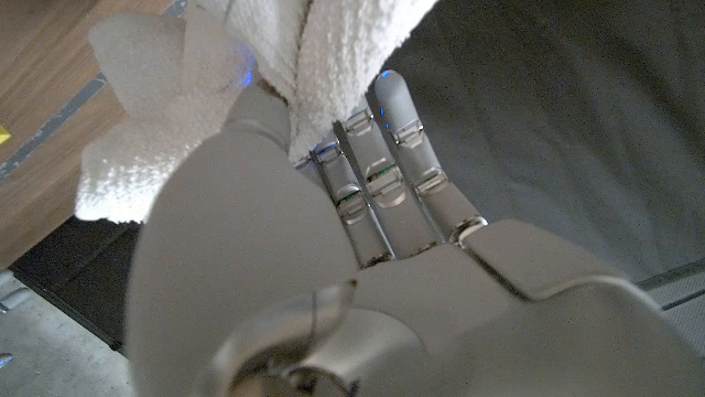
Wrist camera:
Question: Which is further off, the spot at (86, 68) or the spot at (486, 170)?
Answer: spot at (486, 170)

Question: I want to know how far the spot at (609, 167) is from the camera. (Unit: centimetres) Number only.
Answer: 49.0

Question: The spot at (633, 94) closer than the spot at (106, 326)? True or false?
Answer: True

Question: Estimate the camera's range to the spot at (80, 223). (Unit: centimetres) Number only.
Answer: 58.2

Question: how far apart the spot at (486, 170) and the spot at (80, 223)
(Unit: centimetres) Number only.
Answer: 92.4

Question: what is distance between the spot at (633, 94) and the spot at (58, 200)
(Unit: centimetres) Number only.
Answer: 108.6

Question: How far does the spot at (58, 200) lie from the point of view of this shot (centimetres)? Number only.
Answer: 44.6

